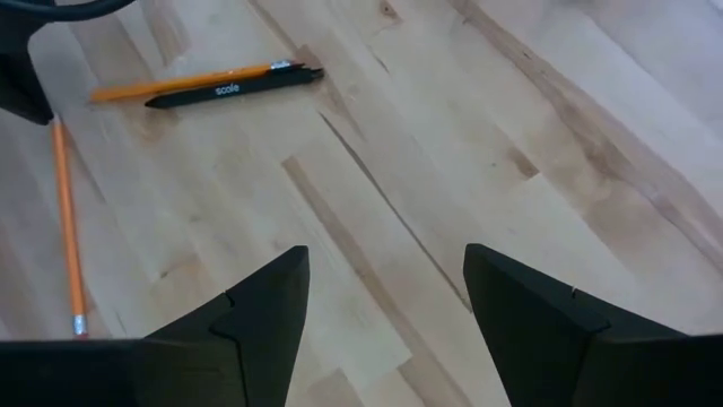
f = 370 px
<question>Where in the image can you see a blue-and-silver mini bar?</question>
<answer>I can't answer that: there isn't a blue-and-silver mini bar in the photo.</answer>
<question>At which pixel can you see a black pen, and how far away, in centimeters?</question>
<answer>(232,88), 26.8 cm</answer>
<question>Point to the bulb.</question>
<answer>I'd need a view that shows the bulb, and this one doesn't.</answer>
